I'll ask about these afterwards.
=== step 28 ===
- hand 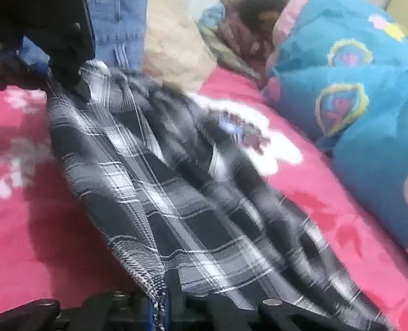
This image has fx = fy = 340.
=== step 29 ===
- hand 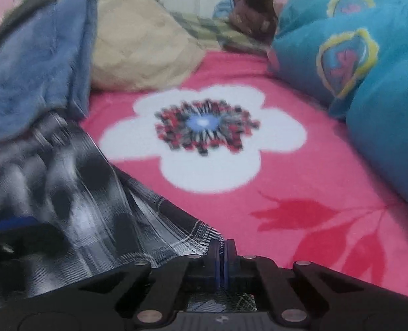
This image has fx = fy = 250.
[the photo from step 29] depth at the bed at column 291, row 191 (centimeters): 22.3
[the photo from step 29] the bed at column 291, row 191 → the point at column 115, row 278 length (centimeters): 18.7
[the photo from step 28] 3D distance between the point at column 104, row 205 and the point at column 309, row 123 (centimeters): 54.7
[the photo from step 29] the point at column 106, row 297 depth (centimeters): 6.1
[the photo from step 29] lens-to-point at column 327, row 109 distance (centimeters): 35.2
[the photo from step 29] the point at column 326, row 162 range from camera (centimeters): 25.8
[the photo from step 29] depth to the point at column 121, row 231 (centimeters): 14.8
